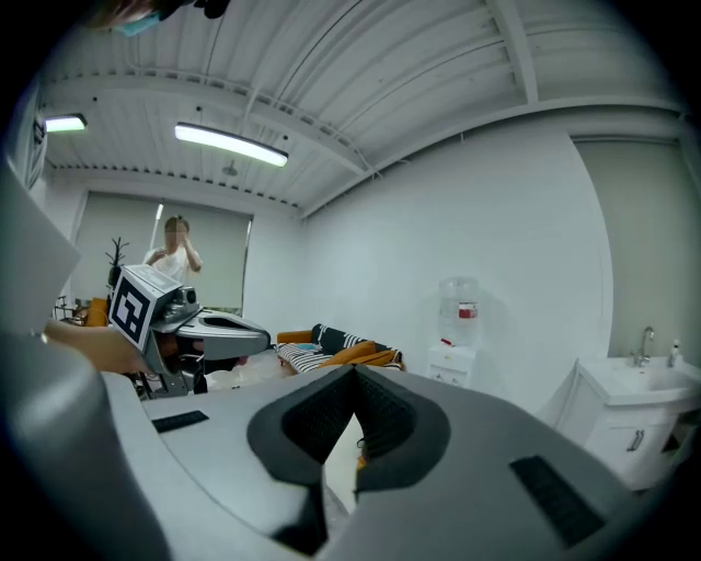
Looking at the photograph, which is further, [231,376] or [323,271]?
[323,271]

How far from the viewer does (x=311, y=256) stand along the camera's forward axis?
298.1cm

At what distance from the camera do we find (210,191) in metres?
2.00

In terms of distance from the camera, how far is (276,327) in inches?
112.06

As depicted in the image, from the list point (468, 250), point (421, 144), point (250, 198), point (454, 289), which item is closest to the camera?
point (454, 289)

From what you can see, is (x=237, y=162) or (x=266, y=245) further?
(x=266, y=245)

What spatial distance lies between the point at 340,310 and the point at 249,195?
2.58 metres

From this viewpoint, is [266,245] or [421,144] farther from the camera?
[266,245]

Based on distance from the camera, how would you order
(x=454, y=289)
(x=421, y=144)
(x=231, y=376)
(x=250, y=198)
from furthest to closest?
(x=250, y=198)
(x=231, y=376)
(x=421, y=144)
(x=454, y=289)

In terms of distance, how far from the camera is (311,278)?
288.1 centimetres

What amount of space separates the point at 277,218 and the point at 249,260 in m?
1.00

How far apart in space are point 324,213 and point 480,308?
2.71 meters

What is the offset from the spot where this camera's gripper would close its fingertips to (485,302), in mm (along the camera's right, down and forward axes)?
(960, 97, 907)

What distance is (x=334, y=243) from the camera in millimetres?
2484

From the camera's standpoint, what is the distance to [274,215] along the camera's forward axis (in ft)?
9.64

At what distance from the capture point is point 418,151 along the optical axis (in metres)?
1.48

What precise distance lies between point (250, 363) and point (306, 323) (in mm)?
1138

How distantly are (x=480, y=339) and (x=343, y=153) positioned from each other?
2.19 m

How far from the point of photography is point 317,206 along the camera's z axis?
2758 mm

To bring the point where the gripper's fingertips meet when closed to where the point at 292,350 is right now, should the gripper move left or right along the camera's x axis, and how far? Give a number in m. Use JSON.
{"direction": "left", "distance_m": 0.809}

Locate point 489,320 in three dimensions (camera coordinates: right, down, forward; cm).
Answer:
(96.4, 27.4, 98.0)

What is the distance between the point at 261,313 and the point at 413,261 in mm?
2659

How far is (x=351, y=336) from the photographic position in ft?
6.44

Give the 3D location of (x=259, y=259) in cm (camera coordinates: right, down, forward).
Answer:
(-174.7, -42.4, 275.2)

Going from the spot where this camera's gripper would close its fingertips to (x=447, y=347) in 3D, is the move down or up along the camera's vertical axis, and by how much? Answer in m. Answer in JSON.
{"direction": "down", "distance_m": 0.381}

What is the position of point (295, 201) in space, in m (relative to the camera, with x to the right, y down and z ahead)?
(-1.144, -1.562, 2.881)

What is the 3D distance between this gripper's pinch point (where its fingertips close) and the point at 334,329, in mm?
2246
